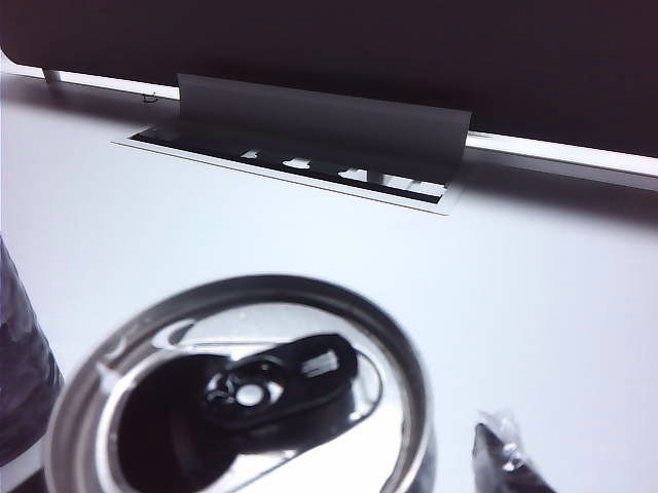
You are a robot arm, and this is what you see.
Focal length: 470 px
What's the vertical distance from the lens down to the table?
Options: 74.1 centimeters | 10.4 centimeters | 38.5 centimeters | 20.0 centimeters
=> 20.0 centimeters
